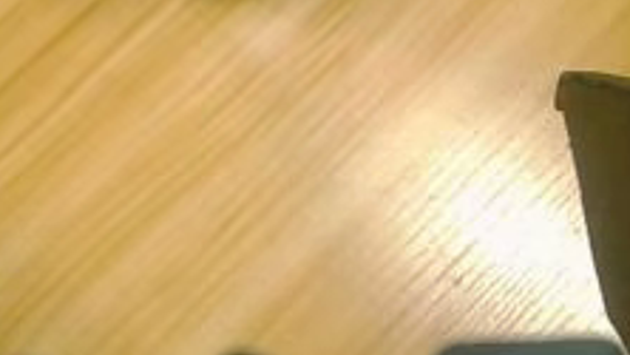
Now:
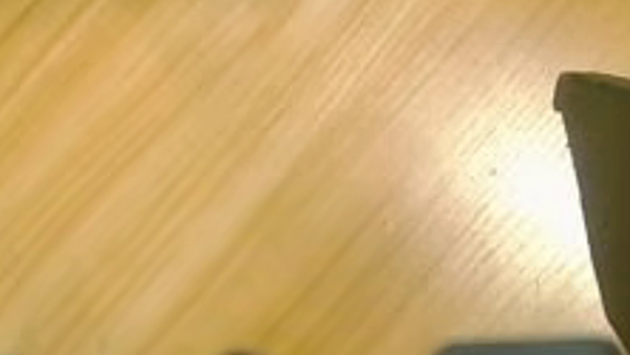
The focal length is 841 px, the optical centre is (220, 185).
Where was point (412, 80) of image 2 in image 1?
[498, 125]
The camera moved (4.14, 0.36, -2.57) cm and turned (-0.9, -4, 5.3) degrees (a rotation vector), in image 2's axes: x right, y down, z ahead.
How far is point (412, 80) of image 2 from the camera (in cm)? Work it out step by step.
In image 1: (498, 125)
Lens distortion: small
With the camera's turn undone = (498, 125) rotated by (0.9, 4, -5.3) degrees = (558, 81)
Parallax in x = 558 - 412 = 146 px
Pixels from centre = 558 - 220 = 338 px
Depth = (focal length * move right - pixels from centre * move ahead) / parallax = (841 * 4.14 - 338 * (-2.57)) / 146 = (3481.74 - (-868.66)) / 146 = 4350.4 / 146 = 29.8 cm
